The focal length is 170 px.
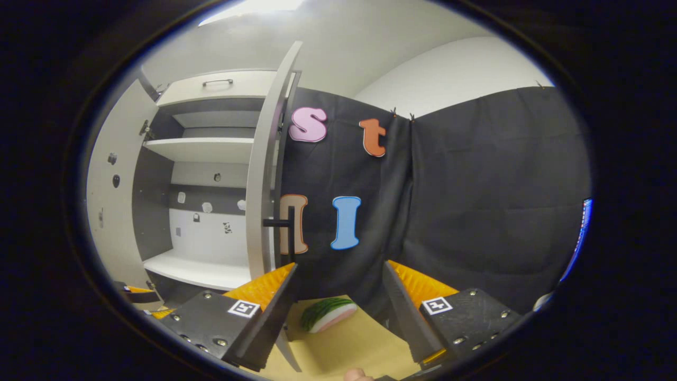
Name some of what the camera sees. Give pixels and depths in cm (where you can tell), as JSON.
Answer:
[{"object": "wooden table", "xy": [349, 344]}, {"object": "toy watermelon slice", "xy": [328, 314], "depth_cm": 51.0}]

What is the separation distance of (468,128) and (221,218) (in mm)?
1313

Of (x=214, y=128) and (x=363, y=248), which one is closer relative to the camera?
(x=214, y=128)

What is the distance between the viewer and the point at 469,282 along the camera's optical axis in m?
0.555

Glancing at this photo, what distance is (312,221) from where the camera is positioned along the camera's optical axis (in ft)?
2.585

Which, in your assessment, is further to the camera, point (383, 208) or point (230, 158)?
point (383, 208)

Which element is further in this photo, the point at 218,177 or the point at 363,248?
the point at 363,248

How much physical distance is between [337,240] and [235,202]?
532 mm

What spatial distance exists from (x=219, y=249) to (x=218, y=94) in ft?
2.099

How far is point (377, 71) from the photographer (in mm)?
1467

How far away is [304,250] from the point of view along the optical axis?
0.771 metres

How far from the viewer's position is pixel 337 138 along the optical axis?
836 mm

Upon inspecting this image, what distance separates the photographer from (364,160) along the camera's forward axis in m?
0.889

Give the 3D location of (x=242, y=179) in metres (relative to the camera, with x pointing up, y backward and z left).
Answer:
(0.068, -0.591, 0.383)

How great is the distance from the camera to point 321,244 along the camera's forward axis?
81.2 centimetres

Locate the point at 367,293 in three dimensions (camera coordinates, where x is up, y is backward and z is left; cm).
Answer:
(-73.8, -92.0, -18.7)

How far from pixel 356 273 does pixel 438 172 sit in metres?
0.813

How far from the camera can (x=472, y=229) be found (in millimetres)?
628
